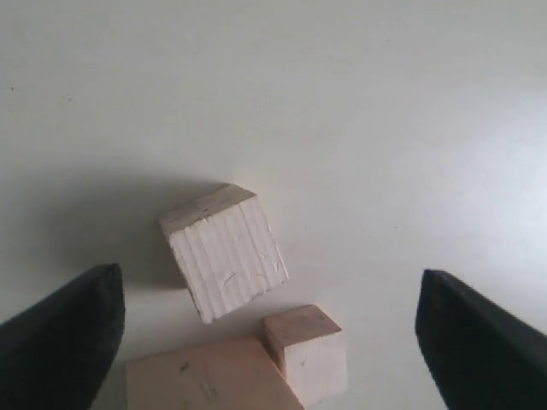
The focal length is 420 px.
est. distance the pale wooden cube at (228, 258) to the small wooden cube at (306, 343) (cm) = 7.7
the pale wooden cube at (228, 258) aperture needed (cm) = 4.8
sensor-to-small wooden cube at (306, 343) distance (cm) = 24.5
